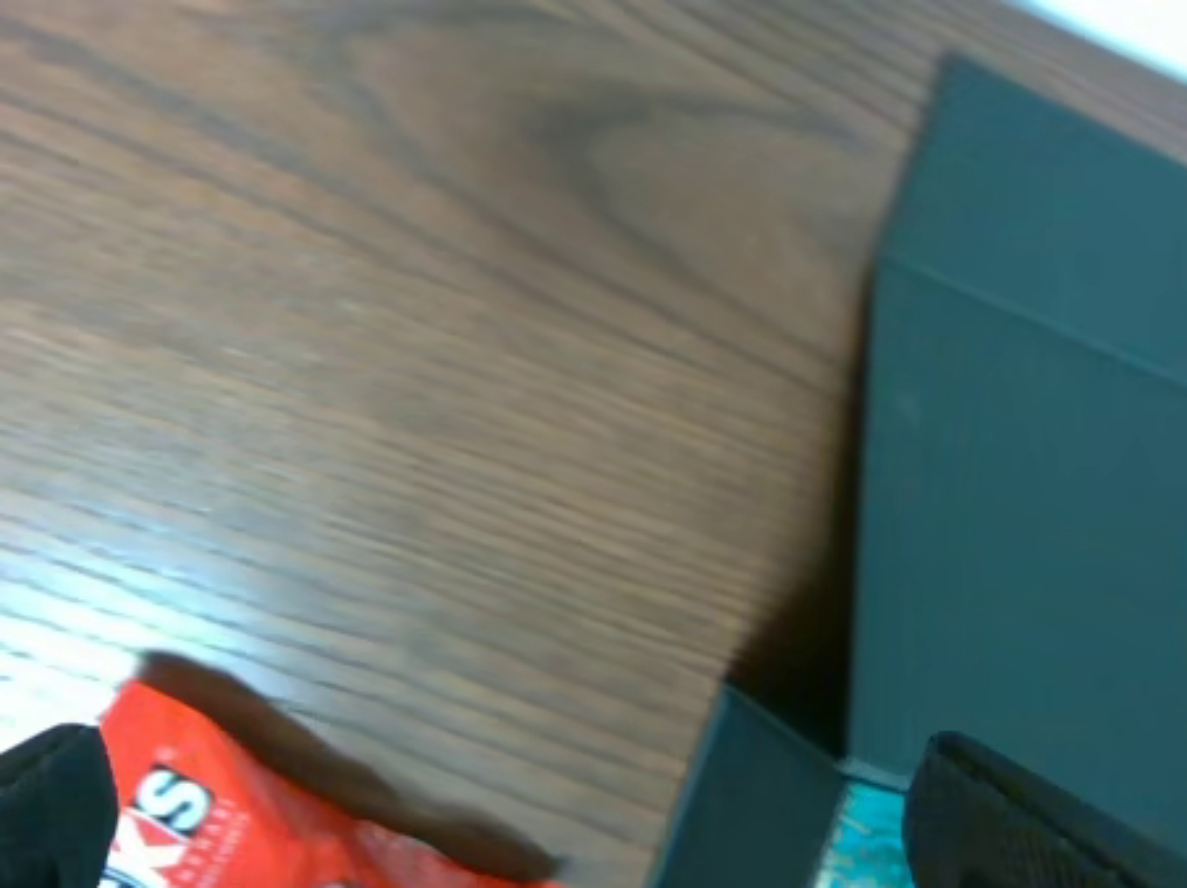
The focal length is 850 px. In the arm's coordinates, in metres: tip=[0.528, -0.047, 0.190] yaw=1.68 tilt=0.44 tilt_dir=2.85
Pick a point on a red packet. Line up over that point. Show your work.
Red packet: pixel (244, 865)
Going straight down, the gripper lands at: (396, 541)
Offset right in the image ≈ -0.047 m
Offset up in the image ≈ -0.093 m
Image right, in the arm's axes = (cos(yaw), sin(yaw)) = (cos(1.68), sin(1.68)) = (-0.109, 0.994)
Image up, in the arm's axes = (-sin(yaw), cos(yaw)) = (-0.994, -0.109)
Move = offset right * image right + offset up * image up = -0.047 * (-0.109, 0.994) + (-0.093) * (-0.994, -0.109) = (0.098, -0.037) m
New position = tip + move = (0.528, -0.047) + (0.098, -0.037) = (0.626, -0.084) m
Distance to move = sqrt(0.098^2 + (-0.037)^2) = 0.105 m
Already lined up (within 0.02 m)? 0.105 >= 0.02, so no
